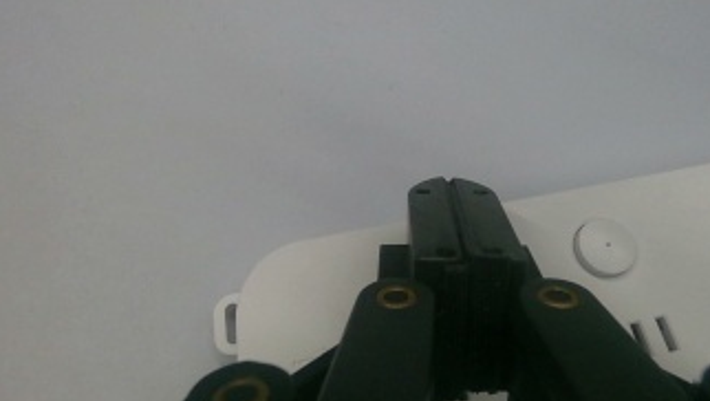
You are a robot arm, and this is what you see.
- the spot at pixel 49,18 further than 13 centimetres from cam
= yes
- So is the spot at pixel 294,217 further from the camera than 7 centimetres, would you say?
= yes
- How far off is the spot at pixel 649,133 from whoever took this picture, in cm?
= 16
